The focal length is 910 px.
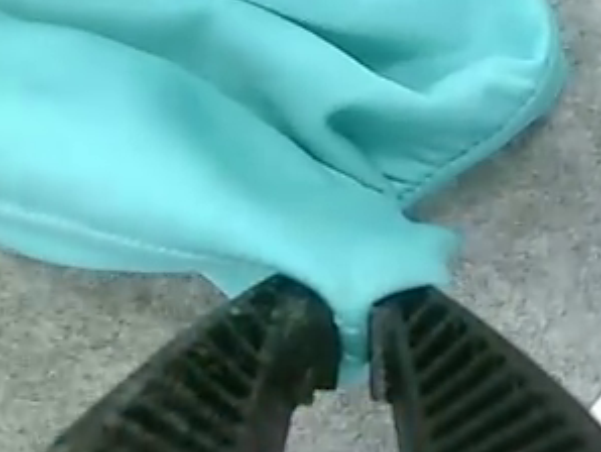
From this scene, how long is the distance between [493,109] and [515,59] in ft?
0.038

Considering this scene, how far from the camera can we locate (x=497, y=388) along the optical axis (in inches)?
4.10

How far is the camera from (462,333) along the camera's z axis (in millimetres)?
117

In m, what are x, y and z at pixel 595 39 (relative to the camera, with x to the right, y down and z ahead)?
(0.069, -0.044, 0.207)

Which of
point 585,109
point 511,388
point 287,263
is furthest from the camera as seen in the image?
point 585,109

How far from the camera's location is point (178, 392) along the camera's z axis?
0.347 ft

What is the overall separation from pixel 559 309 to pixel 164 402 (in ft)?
0.471

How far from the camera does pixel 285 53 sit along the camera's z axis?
0.608ft

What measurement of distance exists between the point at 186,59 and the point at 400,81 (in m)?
0.045

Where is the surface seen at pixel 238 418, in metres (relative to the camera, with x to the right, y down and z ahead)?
(-0.007, 0.021, 0.103)

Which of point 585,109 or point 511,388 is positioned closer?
point 511,388

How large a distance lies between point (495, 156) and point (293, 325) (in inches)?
4.29

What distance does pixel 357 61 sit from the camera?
7.65 inches

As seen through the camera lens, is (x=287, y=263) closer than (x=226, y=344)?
No

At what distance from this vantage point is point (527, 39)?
18.6 cm

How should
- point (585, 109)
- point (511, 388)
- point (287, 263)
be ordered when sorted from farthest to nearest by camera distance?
point (585, 109) → point (287, 263) → point (511, 388)

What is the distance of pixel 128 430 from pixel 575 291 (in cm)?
15.0

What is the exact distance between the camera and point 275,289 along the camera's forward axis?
0.130 metres

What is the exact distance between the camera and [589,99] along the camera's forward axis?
21.0cm

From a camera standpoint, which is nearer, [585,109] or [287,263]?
[287,263]

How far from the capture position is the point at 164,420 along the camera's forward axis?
0.334 feet

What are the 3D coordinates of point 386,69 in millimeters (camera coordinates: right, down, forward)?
(18, -33, 194)

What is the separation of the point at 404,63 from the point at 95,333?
9.8 centimetres
